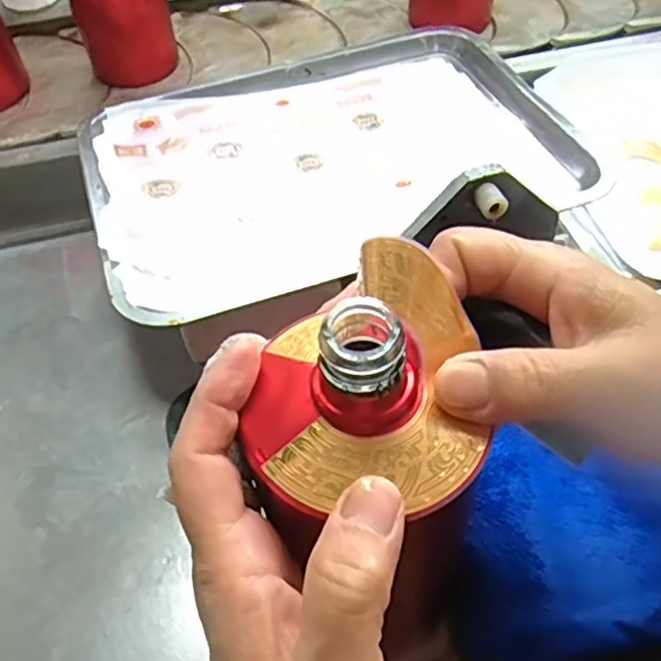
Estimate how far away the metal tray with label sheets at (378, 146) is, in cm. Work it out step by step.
Endpoints: (103, 269), (594, 152)
Actual size ≈ 38.2 cm
Size in pixels = sqrt((594 - 103)^2 + (269 - 152)^2) = 505 px
Focal length ≈ 660 px
Depth = focal length * actual size / size in pixels = 660 * 38.2 / 505 = 49.9 cm
